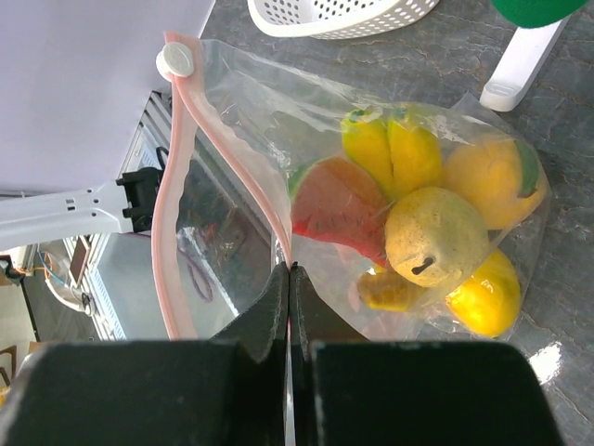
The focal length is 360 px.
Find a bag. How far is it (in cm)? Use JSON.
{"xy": [409, 206], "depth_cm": 26.0}
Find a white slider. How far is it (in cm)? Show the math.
Position in the image: (529, 48)
Opposite edges: (506, 50), (539, 69)
Apparent span = sqrt((539 - 506)^2 + (69 - 50)^2) = 38 px
True span: about 3.3 cm
Depth = focal length * true span / apparent span = 360 * 3.3 / 38 = 31.3 cm
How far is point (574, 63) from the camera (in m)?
0.300
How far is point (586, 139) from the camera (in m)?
0.295
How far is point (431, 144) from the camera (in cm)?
26.2
